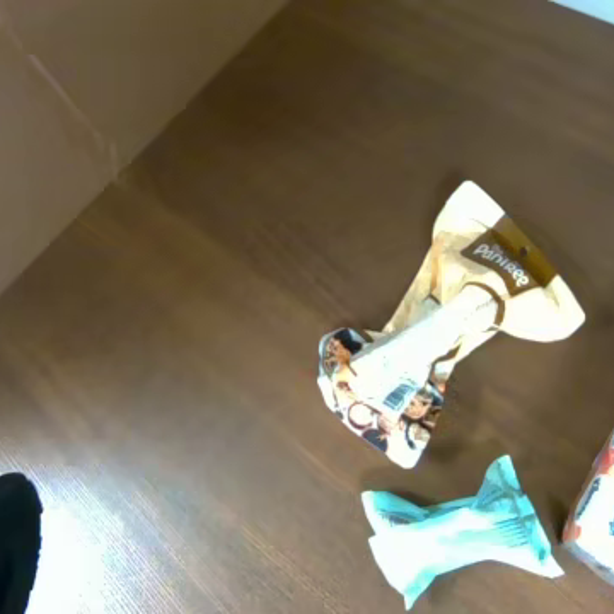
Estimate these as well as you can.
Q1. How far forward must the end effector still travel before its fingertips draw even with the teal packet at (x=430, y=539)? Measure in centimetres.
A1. 19.4 centimetres

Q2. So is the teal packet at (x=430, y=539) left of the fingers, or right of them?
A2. right

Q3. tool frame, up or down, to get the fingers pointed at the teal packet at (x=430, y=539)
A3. down

